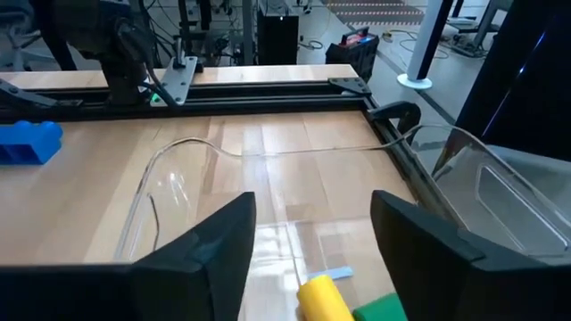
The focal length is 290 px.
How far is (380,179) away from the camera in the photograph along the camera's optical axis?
13.79 inches

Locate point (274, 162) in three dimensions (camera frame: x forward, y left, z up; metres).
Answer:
(0.372, 0.015, -0.002)

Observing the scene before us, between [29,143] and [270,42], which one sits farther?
[270,42]

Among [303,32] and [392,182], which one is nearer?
[392,182]

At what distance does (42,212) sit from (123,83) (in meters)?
0.201

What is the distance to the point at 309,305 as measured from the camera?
8.40 inches

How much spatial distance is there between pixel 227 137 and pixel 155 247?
0.186 m

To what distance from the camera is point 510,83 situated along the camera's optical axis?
1.468 metres

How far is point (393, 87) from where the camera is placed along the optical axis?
262.2 cm

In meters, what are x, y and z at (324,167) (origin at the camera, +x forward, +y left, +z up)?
(0.366, -0.049, -0.008)

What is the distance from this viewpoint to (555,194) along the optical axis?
160.9 centimetres

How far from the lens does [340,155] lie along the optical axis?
386 millimetres

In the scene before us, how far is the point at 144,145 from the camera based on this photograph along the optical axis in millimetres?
392

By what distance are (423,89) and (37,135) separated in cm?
280.5

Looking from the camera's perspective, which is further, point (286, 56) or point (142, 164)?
point (286, 56)

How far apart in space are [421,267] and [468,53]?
3955 millimetres

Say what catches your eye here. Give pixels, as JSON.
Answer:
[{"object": "green block", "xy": [384, 308]}]

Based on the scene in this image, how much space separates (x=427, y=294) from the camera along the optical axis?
0.236 feet
